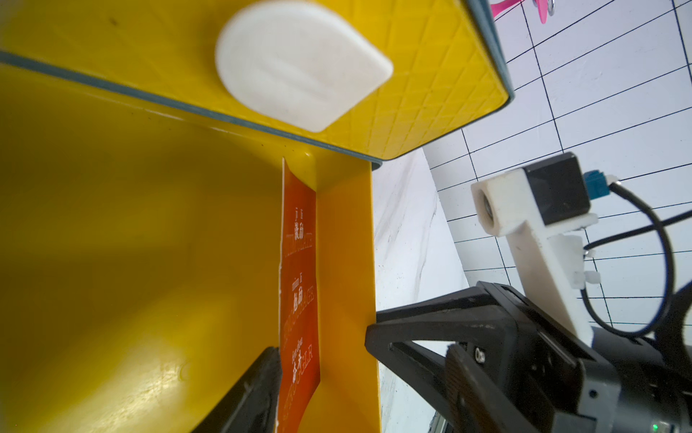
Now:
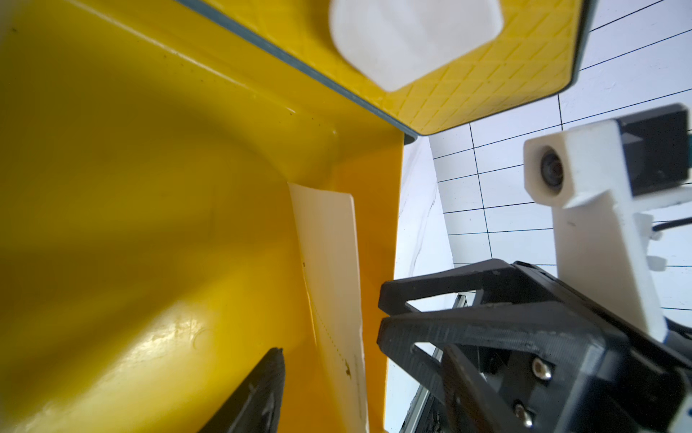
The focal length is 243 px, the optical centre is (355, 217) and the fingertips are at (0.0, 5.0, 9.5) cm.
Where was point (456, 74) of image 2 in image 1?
[388, 105]
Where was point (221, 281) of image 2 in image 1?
[200, 315]
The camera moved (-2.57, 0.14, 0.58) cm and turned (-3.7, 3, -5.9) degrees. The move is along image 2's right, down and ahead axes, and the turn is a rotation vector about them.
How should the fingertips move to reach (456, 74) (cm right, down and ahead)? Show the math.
Match in image 1: (388, 105)
Lens distortion: small
Corrected for the turn = (388, 105) rotated by (3.7, -3, 5.9) degrees = (388, 90)
Shift in x = 388 - 456 = -68 px
Pixels from centre = 388 - 355 = 33 px
Depth = (focal length · move right - pixels from centre · move ahead) / shift = (243 · (-2.57) - 33 · 0.58) / (-68) = (-624.51 - 19.14) / (-68) = -643.65 / (-68) = 9.5 cm
Right of the camera ≈ 3.9 cm
Down from the camera ≈ -5.2 cm
From the fingertips = (right, down, depth) - fingertips = (3.9, -5.2, 9.5) - (0.0, 5.0, 9.5) = (3.9, -10.2, 0.0) cm
If I closed now, would that point be between the fingertips? no
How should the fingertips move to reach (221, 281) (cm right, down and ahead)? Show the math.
Match in image 1: (200, 315)
Lens distortion: small
Corrected for the turn = (200, 315) rotated by (3.7, -3, 5.9) degrees = (176, 283)
Shift in x = 176 - 221 = -45 px
Pixels from centre = 176 - 355 = -179 px
Depth = (focal length · move right - pixels from centre · move ahead) / shift = (243 · (-2.57) - (-179) · 0.58) / (-45) = (-624.51 - (-103.82)) / (-45) = -520.69 / (-45) = 11.6 cm
Right of the camera ≈ -6.5 cm
Down from the camera ≈ 2.9 cm
From the fingertips = (right, down, depth) - fingertips = (-6.5, 2.9, 11.6) - (0.0, 5.0, 9.5) = (-6.5, -2.1, 2.1) cm
If I closed now, would that point be between the fingertips? no
